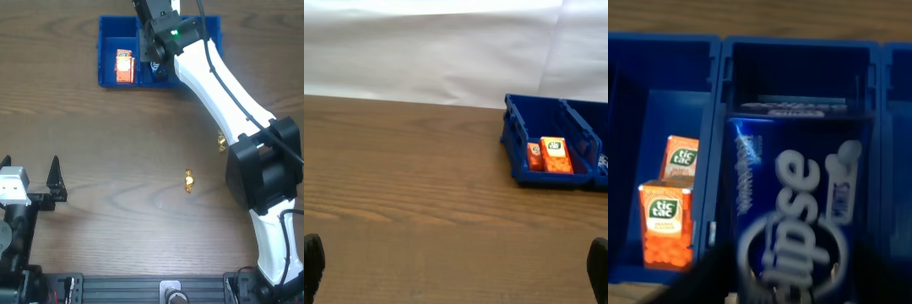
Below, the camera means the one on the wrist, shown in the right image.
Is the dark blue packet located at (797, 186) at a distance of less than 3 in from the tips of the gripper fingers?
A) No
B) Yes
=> B)
